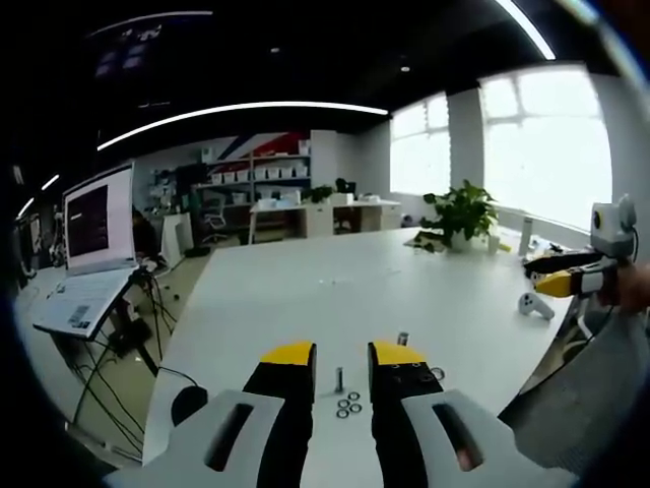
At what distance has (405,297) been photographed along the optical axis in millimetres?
578

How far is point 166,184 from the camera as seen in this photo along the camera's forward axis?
11.332ft

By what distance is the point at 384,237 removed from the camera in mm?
1242

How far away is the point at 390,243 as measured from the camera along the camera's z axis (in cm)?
111.3

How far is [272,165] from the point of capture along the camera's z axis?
4.78m

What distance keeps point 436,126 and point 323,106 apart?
2.07 meters

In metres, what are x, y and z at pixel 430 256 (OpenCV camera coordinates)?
(0.411, 0.037, 0.905)

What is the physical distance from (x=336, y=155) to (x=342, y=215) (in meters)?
2.04

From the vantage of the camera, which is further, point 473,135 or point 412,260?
point 473,135

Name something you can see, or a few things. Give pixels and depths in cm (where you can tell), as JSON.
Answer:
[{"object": "potted plant", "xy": [462, 216], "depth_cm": 85.0}, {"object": "open laptop", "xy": [88, 255]}, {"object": "stud", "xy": [339, 380], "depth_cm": 28.3}]

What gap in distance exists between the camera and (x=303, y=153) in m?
4.85

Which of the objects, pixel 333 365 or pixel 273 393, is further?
pixel 333 365

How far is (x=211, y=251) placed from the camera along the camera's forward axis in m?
3.36

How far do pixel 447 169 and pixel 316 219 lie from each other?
208.2 centimetres

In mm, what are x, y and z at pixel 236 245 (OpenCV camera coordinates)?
(-1809, -52, 3487)

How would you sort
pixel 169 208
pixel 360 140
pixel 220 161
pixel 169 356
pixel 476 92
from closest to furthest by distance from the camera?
pixel 169 356, pixel 476 92, pixel 169 208, pixel 220 161, pixel 360 140

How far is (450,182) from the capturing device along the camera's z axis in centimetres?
260.1

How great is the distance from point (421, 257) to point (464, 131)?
2.40 m
